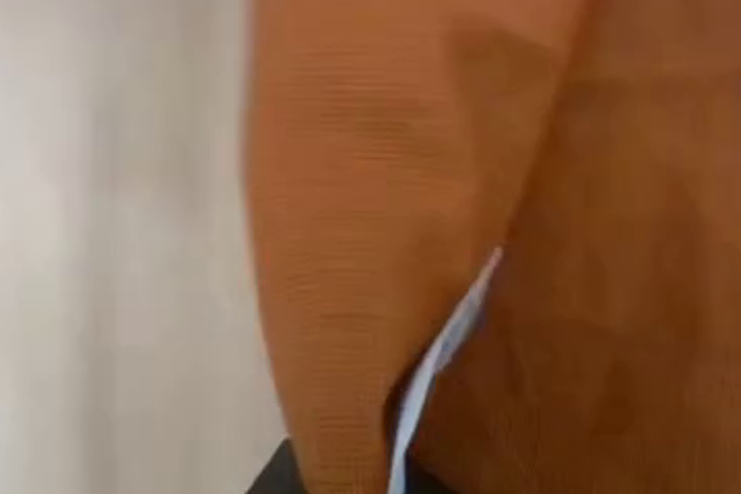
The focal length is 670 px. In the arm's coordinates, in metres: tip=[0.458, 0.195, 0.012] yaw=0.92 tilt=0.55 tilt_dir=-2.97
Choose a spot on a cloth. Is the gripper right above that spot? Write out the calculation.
Cloth: pixel (669, 131)
Where the gripper would land: (373, 456)
Gap right in the picture: about 0.046 m
Gap up in the picture: about 0.049 m
Picture right, in the arm's axes = (cos(yaw), sin(yaw)) = (cos(0.92), sin(0.92)) = (0.606, 0.796)
Picture up, in the arm's axes = (-sin(yaw), cos(yaw)) = (-0.796, 0.606)
Move = gap right * picture right + gap up * picture up = 0.046 * (0.606, 0.796) + 0.049 * (-0.796, 0.606) = (-0.011, 0.066) m
Goal = tip + move = (0.458, 0.195) + (-0.011, 0.066) = (0.447, 0.261) m
Distance to move = sqrt((-0.011)^2 + 0.066^2) = 0.067 m
Lined up (within 0.02 m)? 0.067 >= 0.02, so no
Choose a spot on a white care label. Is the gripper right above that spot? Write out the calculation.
White care label: pixel (440, 352)
Where the gripper would land: (373, 456)
Gap right in the picture: about 0.017 m
Gap up in the picture: about 0.018 m
Picture right, in the arm's axes = (cos(yaw), sin(yaw)) = (cos(0.92), sin(0.92)) = (0.606, 0.796)
Picture up, in the arm's axes = (-sin(yaw), cos(yaw)) = (-0.796, 0.606)
Move = gap right * picture right + gap up * picture up = 0.017 * (0.606, 0.796) + 0.018 * (-0.796, 0.606) = (-0.004, 0.024) m
Goal = tip + move = (0.458, 0.195) + (-0.004, 0.024) = (0.454, 0.219) m
Distance to move = sqrt((-0.004)^2 + 0.024^2) = 0.024 m
Lined up (within 0.02 m)? 0.024 >= 0.02, so no
